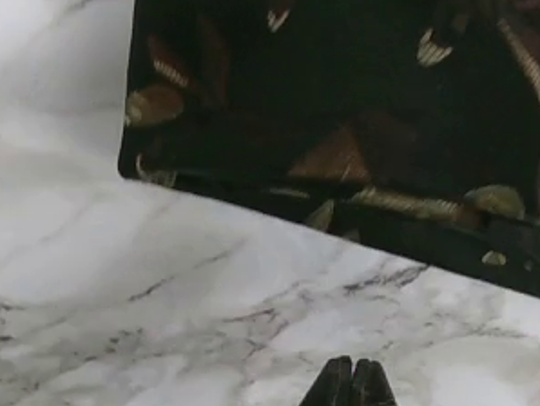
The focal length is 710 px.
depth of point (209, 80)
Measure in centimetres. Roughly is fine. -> About 12 centimetres.
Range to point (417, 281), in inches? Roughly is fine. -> I'd estimate 8 inches.
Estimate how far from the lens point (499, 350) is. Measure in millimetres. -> Approximately 208 millimetres.
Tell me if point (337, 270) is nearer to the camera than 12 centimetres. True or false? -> False
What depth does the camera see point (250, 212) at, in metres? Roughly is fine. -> It's 0.18 metres away.
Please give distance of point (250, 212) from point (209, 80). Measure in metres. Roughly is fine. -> Approximately 0.06 metres.
